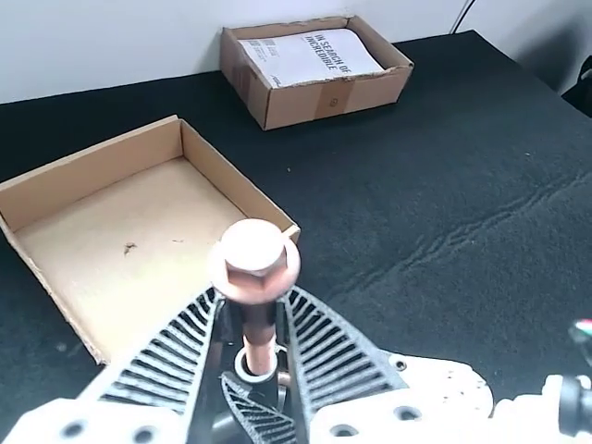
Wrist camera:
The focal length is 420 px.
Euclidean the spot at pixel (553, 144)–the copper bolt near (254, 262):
0.581 meters
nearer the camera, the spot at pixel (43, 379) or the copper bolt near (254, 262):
The copper bolt near (254, 262)
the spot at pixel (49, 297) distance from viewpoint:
0.278 meters
